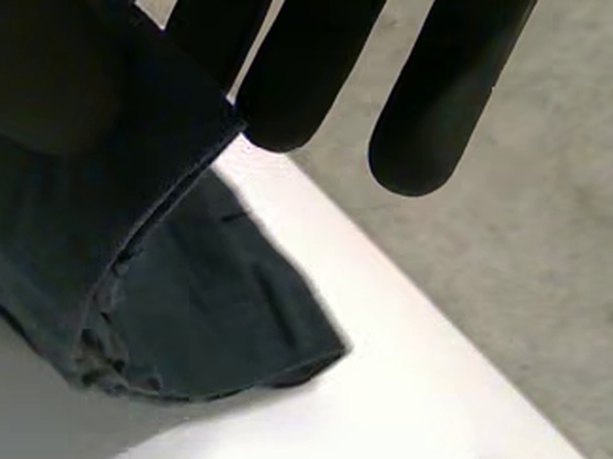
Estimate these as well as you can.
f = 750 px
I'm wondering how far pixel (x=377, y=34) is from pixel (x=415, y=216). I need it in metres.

roughly 0.170m

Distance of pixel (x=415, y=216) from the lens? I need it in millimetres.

roughly 710mm

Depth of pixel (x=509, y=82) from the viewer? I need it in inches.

roughly 26.1in

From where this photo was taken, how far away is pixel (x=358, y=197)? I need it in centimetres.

roughly 72.3cm

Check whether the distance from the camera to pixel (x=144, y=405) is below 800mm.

yes

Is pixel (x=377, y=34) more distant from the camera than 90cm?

no

